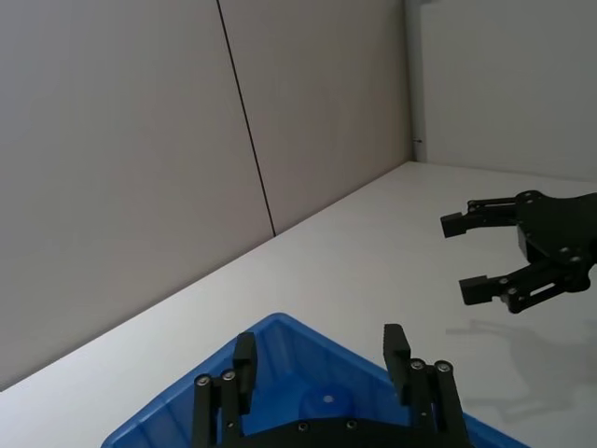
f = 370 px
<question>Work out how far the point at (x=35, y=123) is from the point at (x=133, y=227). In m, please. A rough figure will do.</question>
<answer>roughly 0.16 m</answer>
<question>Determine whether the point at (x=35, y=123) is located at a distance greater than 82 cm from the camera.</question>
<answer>no</answer>
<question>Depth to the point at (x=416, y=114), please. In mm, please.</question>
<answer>roughly 791 mm</answer>
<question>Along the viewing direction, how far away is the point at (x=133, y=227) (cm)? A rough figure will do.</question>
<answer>roughly 49 cm</answer>
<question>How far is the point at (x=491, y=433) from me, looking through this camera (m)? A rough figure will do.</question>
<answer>roughly 0.21 m</answer>
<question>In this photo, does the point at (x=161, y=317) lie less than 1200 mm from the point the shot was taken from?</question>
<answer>yes</answer>
